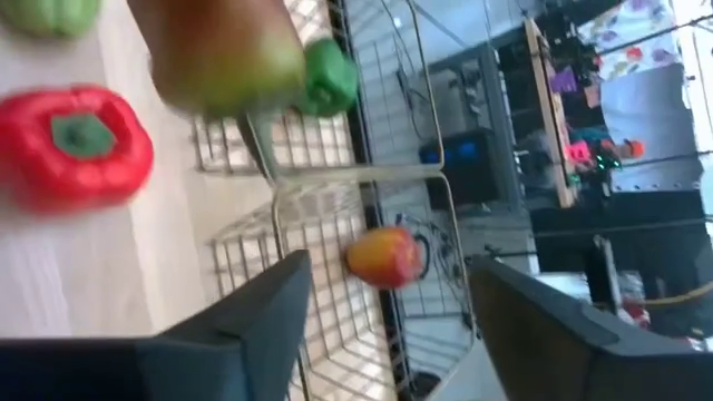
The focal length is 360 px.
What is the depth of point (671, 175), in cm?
307.2
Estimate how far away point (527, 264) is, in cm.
303.0
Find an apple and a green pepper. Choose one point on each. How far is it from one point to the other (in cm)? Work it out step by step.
Apple: pixel (382, 255), depth ≈ 41.6 cm
Green pepper: pixel (328, 99), depth ≈ 40.0 cm
Difference across the image ≈ 18.6 cm
Depth difference = 41.6 - 40.0 = 1.6 cm
Straight-line distance = √(difference across the image² + depth difference²) = √(18.6² + 1.6²) = 18.7 cm
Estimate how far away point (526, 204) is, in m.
2.521
